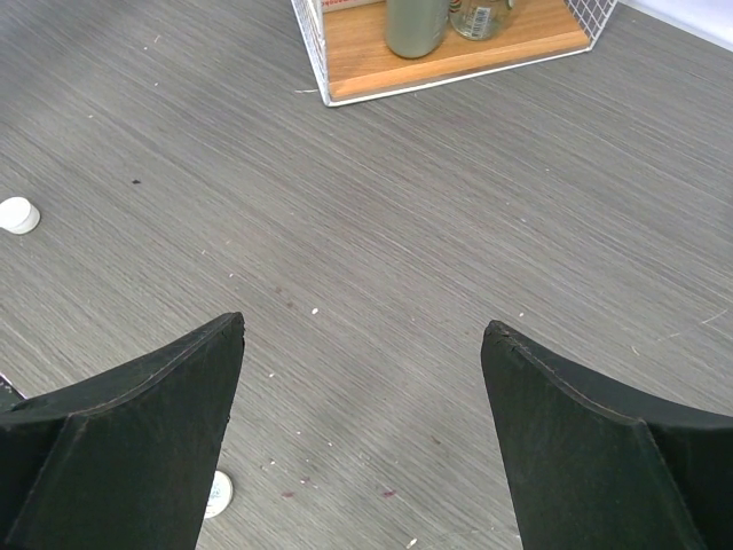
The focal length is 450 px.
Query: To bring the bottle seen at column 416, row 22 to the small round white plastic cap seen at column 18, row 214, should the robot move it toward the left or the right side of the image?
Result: Left.
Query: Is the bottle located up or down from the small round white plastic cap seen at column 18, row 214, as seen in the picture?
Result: Up.
